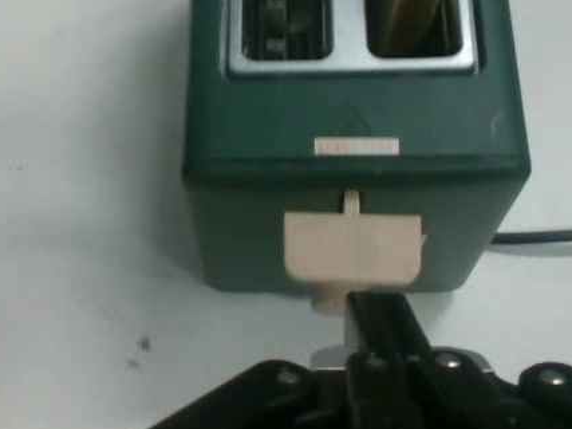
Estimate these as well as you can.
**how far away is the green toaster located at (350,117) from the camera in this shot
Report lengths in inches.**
11.5 in

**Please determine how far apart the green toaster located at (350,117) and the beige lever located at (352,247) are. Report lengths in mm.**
47 mm

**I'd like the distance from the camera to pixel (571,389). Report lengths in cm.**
13.8 cm

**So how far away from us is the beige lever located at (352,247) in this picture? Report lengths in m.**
0.298 m

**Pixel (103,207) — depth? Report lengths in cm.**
46.4 cm

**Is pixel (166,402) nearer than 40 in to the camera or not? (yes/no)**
yes

